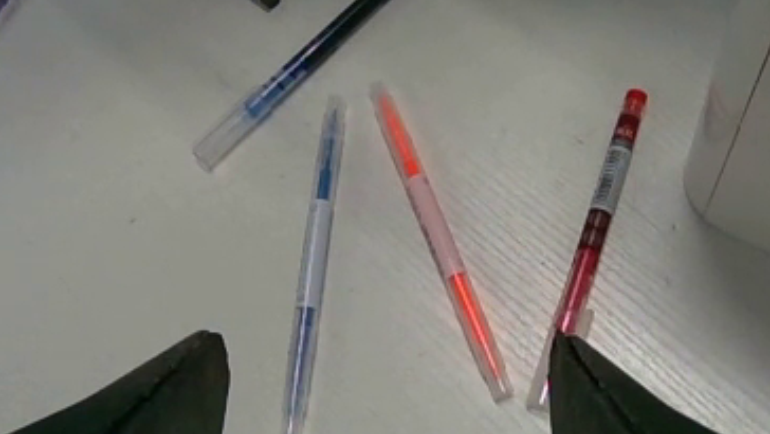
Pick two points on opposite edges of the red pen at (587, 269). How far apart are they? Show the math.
Physical size ≈ 14.0 cm
Opposite edges: (543, 407), (645, 93)
Size in pixels = √((645 - 543)² + (407 - 93)²) = 330 px
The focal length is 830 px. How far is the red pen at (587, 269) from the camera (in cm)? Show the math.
Distance = focal length · physical size / size in pixels = 830 · 14.0 / 330 = 35.2 cm
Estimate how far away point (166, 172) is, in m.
0.385
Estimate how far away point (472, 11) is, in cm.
38.8
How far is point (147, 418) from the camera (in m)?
0.108
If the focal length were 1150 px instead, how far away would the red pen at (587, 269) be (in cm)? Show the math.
Distance = focal length · physical size / size in pixels = 1150 · 14.0 / 330 = 48.8 cm
